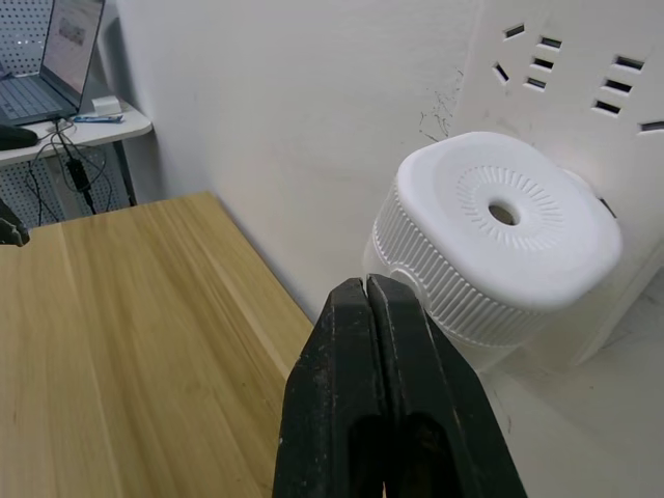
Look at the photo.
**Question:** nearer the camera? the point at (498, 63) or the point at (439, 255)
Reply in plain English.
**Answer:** The point at (439, 255) is closer to the camera.

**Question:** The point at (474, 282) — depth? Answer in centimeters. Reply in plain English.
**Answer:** Estimated at 8.6 cm.

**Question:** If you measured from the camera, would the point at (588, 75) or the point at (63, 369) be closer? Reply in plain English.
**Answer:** Should be the point at (588, 75).

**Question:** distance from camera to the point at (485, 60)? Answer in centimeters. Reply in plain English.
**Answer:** About 14.2 cm from the camera.

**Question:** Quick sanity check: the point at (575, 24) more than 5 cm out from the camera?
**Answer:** yes

